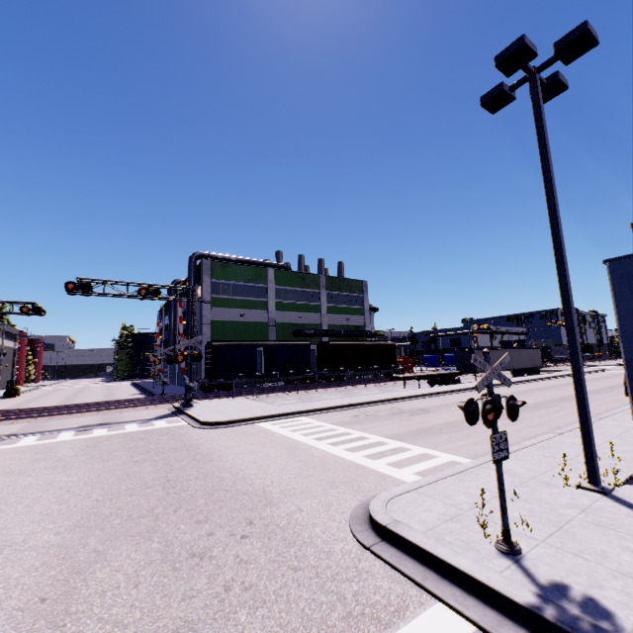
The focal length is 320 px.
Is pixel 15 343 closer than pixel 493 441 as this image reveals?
No

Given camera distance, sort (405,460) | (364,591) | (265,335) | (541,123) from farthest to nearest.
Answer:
1. (265,335)
2. (405,460)
3. (541,123)
4. (364,591)

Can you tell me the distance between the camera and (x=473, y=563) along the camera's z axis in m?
4.42

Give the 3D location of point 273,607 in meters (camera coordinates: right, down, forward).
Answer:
(-0.56, 3.81, 4.14)

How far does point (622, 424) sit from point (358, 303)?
3726 cm

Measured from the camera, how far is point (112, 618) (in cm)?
407

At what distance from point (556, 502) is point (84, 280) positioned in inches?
1049

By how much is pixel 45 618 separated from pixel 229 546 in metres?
2.47

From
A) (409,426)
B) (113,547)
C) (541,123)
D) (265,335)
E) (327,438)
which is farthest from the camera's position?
(265,335)

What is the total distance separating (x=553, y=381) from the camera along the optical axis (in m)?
33.7

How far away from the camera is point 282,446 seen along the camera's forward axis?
12008mm

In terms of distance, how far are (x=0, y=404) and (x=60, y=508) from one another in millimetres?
37213

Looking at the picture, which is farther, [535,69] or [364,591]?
[535,69]

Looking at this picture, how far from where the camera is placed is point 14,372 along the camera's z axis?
58875 millimetres

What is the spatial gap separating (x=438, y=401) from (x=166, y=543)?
20222 mm

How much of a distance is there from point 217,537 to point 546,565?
5.28m

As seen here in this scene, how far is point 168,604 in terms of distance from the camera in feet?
14.0

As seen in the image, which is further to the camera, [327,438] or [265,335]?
[265,335]

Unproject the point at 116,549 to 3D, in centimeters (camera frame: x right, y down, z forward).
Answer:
(-356, 414, 562)

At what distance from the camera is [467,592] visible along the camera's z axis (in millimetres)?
4172

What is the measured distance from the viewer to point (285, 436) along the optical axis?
1357cm

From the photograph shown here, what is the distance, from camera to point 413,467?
30.1 feet

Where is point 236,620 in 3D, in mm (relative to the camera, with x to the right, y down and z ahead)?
(-996, 3804, 3959)
